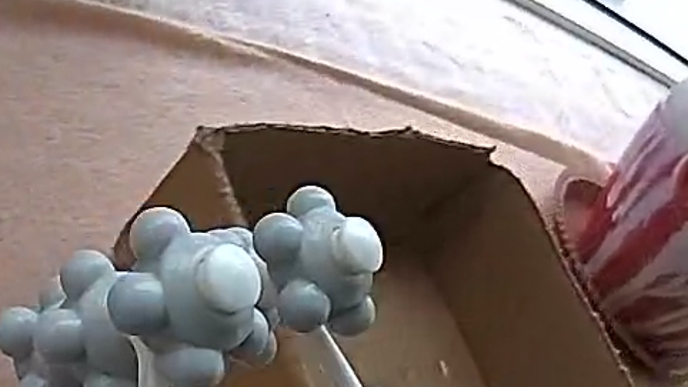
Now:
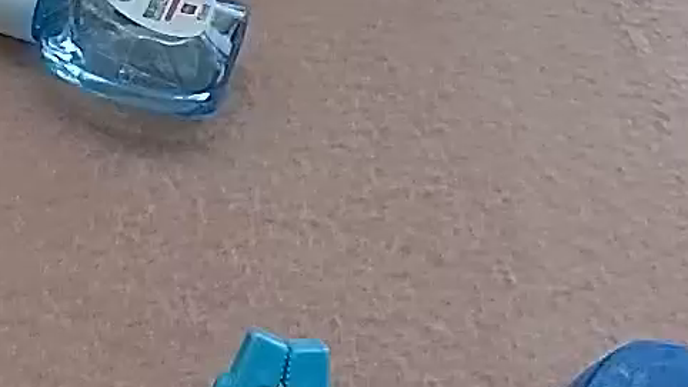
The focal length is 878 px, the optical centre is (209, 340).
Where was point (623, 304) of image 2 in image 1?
out of view
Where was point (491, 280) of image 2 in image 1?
out of view
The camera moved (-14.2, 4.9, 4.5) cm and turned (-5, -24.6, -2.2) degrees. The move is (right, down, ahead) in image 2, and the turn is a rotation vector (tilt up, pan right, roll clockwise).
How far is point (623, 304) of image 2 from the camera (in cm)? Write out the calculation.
Match in image 1: out of view, so can't triangulate
Depth by eye ~ 16.5 cm
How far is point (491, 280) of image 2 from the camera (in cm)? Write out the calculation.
Match in image 1: out of view, so can't triangulate
Depth by eye ~ 16.1 cm
